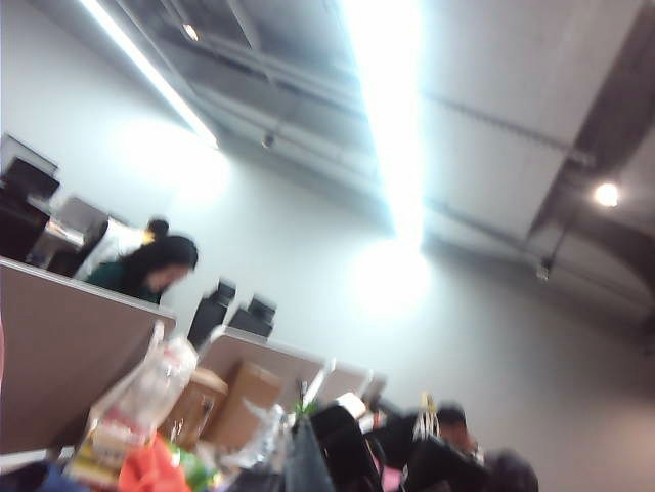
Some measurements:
camera depth of the seated person at 154,268: 1.92 meters.
the spot at 480,140 or the spot at 442,208 farther away: The spot at 442,208.
nearest pick (the spot at 363,232, the spot at 402,24): The spot at 402,24.
real distance the seated person at 154,268 to the spot at 209,424: 0.83 meters.
depth to the spot at 606,333: 4.58 meters.
